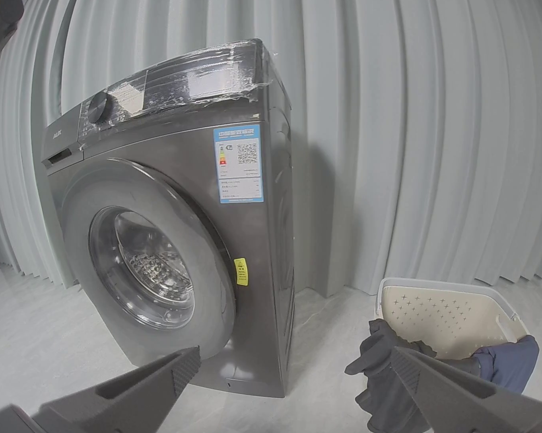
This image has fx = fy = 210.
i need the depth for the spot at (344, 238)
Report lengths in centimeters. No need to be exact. 87 centimeters from the camera.
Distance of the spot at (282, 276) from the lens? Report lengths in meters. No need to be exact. Maybe 0.43 meters.
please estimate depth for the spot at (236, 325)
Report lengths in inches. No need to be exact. Approximately 15 inches.
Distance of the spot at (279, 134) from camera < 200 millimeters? No
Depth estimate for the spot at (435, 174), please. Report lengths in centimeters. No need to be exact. 71 centimeters, roughly.
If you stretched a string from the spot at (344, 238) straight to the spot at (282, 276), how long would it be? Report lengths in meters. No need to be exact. I get 0.53 meters.
